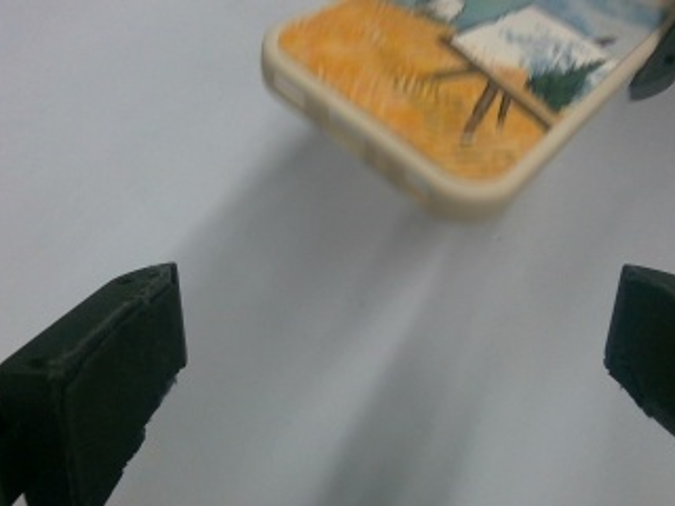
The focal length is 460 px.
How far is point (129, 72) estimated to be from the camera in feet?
0.905

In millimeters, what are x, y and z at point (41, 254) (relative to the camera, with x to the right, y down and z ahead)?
(-131, 0, 206)

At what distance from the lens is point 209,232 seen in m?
0.214

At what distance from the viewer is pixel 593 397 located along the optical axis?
17.5 cm

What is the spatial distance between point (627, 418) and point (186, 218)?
205 mm

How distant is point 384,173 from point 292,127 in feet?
0.506

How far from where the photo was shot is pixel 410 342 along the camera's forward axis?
18.6cm

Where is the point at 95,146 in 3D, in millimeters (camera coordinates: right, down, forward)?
(-126, -56, 243)

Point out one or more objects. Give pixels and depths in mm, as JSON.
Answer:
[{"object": "case", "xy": [435, 95], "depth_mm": 114}]

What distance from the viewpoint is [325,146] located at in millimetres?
245

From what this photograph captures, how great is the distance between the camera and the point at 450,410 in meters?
0.172

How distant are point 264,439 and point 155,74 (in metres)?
0.221

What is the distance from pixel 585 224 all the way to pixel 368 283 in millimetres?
114

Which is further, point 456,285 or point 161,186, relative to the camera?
point 161,186

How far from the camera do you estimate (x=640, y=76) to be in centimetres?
14.0

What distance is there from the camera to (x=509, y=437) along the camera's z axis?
167mm

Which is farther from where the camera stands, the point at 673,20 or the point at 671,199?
the point at 671,199

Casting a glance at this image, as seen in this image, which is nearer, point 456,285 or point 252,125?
point 456,285
